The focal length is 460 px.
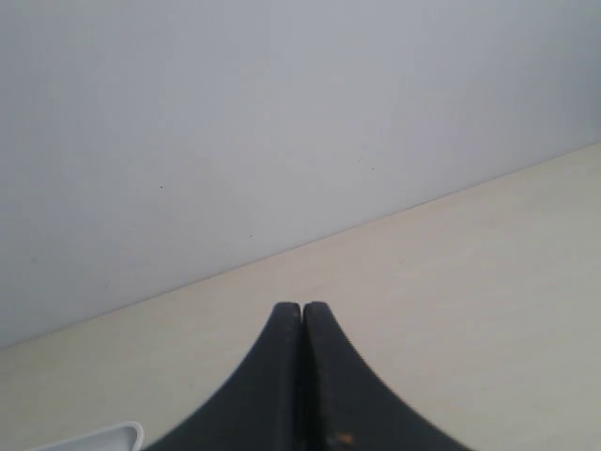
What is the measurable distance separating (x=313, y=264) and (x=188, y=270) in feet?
0.675

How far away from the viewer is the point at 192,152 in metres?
0.645

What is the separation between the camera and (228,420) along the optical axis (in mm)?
68

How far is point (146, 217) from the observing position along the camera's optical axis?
26.85 inches

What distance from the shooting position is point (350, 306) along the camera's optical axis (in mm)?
527

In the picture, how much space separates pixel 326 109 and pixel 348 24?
0.109m

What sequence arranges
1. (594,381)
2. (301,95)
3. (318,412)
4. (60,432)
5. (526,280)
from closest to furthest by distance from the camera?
(318,412) < (594,381) < (526,280) < (60,432) < (301,95)

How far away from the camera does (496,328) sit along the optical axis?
0.421 metres

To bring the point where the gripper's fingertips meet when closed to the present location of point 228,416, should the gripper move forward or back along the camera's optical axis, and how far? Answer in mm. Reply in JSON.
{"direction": "back", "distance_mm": 51}

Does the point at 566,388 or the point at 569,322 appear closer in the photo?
the point at 566,388

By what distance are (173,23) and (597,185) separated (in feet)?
1.844

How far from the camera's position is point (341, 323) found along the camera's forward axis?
0.506 metres

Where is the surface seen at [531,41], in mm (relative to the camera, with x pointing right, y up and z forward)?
(302, 215, 607)

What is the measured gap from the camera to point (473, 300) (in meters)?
0.466

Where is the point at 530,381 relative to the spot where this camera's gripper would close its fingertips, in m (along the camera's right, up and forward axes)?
(0.175, -0.100, 0.238)

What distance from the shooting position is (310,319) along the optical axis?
0.104 meters

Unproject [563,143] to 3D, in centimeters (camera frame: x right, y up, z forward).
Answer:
(37.8, 9.2, 66.7)

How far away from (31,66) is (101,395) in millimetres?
413

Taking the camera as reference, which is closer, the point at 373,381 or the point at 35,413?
the point at 373,381

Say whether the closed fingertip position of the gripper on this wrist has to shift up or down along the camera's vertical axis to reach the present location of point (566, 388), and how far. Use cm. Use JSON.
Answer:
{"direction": "down", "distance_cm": 9.9}

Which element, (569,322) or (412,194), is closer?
(569,322)

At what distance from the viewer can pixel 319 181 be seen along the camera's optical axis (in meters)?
0.672

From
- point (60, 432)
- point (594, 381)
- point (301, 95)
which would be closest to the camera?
point (594, 381)

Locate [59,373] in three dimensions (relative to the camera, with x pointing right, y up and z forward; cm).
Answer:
(-31.9, -22.1, 62.3)

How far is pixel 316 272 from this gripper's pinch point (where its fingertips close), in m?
0.508

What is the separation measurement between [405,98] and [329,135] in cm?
11.4

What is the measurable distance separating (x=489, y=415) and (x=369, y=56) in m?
0.438
